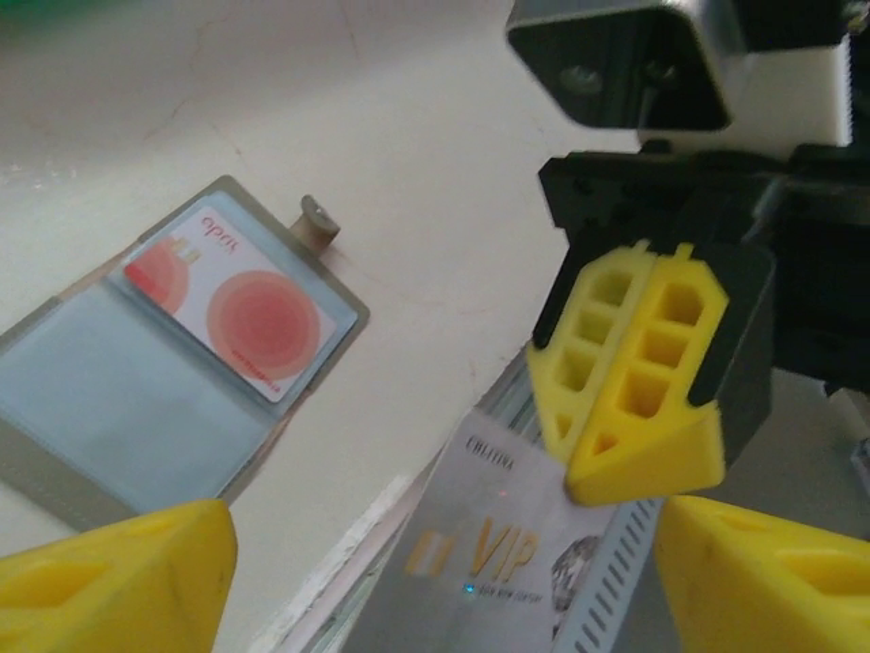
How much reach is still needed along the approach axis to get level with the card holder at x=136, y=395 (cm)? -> ~10.9 cm
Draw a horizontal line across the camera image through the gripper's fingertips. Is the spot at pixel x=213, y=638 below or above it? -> Below
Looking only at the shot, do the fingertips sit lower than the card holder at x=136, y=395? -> Yes
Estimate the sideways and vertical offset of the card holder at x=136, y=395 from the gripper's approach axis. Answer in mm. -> Left: 122 mm, then down: 45 mm
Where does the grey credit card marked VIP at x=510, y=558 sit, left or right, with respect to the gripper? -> Right
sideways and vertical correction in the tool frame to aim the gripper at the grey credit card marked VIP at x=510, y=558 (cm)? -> Right: 1.5 cm, then down: 2.7 cm
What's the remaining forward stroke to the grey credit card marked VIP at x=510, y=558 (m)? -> ~0.016 m
